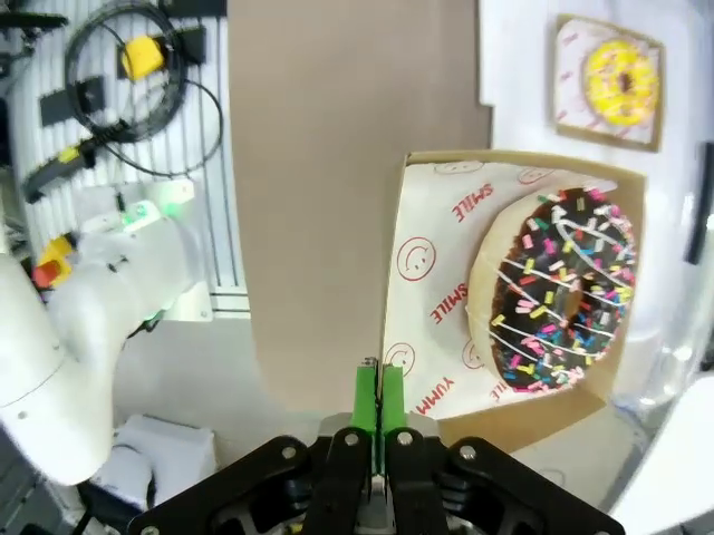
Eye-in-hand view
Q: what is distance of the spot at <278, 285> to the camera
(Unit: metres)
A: 0.470 metres or so.
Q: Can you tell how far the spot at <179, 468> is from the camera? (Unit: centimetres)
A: Around 156.0 centimetres.
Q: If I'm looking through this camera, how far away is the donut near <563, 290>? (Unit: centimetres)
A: The donut near <563, 290> sits about 14.1 centimetres away.
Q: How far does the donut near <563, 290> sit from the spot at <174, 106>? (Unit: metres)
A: Straight line: 0.564 metres.
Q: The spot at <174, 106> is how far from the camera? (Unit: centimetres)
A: It's roughly 50.9 centimetres from the lens.
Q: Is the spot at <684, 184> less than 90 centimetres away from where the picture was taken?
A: Yes
